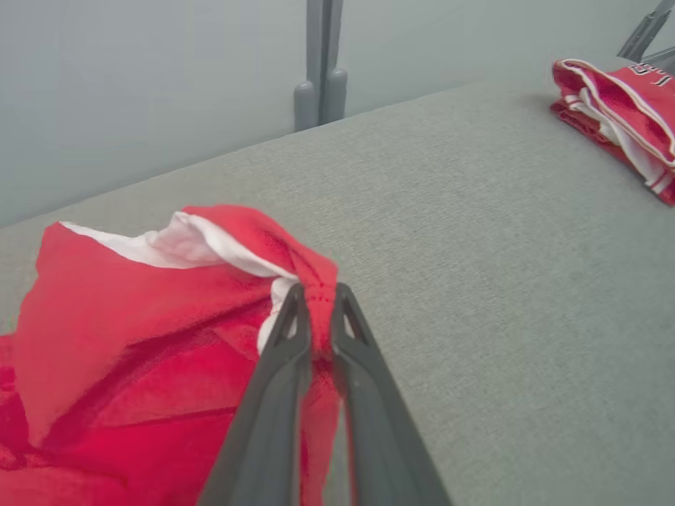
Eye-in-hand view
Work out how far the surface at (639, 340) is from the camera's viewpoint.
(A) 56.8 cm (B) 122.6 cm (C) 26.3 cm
C
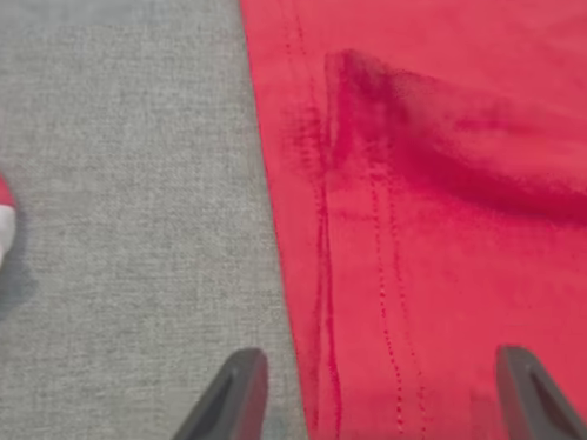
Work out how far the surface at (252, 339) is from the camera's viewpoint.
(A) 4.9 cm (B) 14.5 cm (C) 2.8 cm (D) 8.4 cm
B
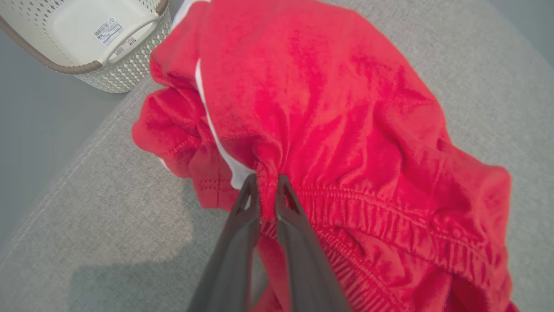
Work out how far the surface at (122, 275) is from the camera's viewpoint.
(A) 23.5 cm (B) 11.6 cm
B
